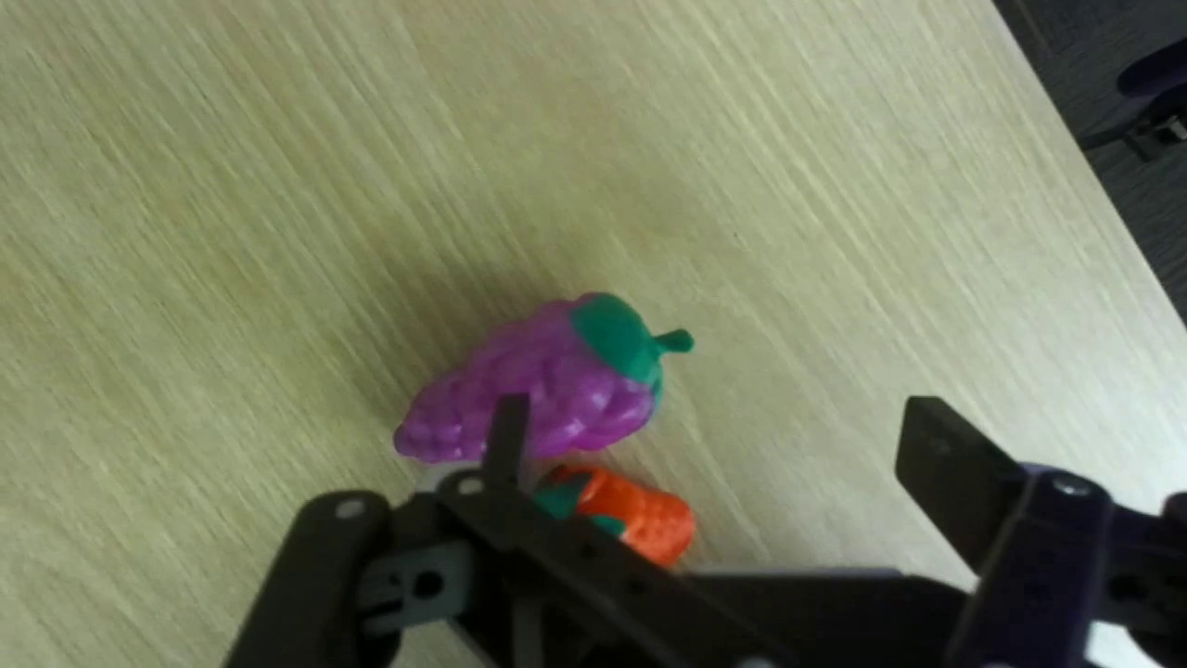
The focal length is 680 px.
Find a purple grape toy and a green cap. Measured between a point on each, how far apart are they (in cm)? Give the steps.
Purple grape toy: at (575, 355), depth ≈ 16.6 cm
Green cap: at (607, 323), depth ≈ 16.9 cm
Offset across the image ≈ 1.1 cm
Depth offset = 16.9 − 16.6 = 0.3 cm
Straight-line distance = √(offset across the image² + depth offset²) = √(1.1² + 0.3²) = 1.1 cm
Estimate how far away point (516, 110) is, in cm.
20.4
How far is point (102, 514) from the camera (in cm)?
19.7
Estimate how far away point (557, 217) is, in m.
0.207
